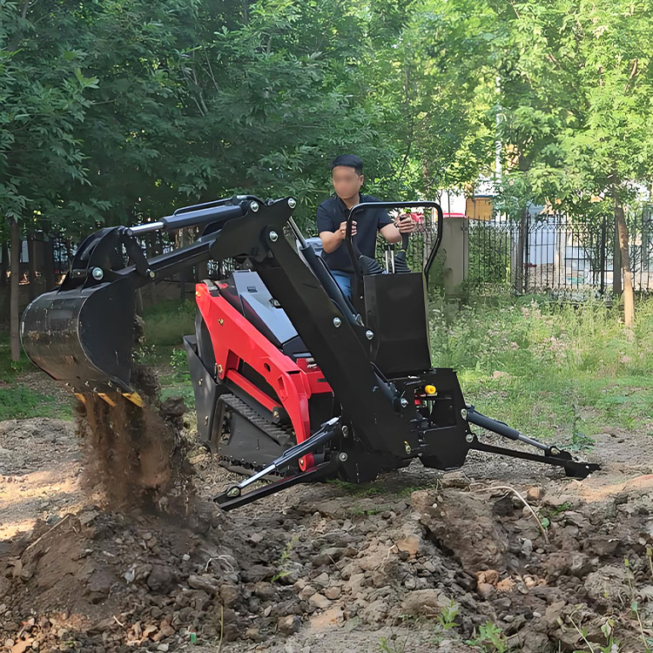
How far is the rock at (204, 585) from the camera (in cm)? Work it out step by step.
Opposite edges: (187, 578), (218, 589)
True size ≈ 13.7 cm
Size in pixels = √((218 - 187)² + (589 - 578)²) = 33 px
Focal length ≈ 920 px
Distance = focal length · true size / size in pixels = 920 · 13.7 / 33 = 381.9 cm
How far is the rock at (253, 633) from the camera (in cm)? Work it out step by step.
Opposite edges: (246, 630), (264, 638)
True size ≈ 7.8 cm
Size in pixels = √((264 - 246)² + (638 - 630)²) = 20 px
Distance = focal length · true size / size in pixels = 920 · 7.8 / 20 = 358.8 cm
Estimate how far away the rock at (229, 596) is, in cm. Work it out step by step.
Opposite edges: (229, 584), (229, 608)
True size ≈ 9.5 cm
Size in pixels = 608 - 584 = 24 px
Distance = focal length · true size / size in pixels = 920 · 9.5 / 24 = 364.2 cm
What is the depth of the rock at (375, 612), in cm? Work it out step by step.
Opposite edges: (363, 612), (388, 612)
True size ≈ 9.5 cm
Size in pixels = 388 - 363 = 25 px
Distance = focal length · true size / size in pixels = 920 · 9.5 / 25 = 349.6 cm
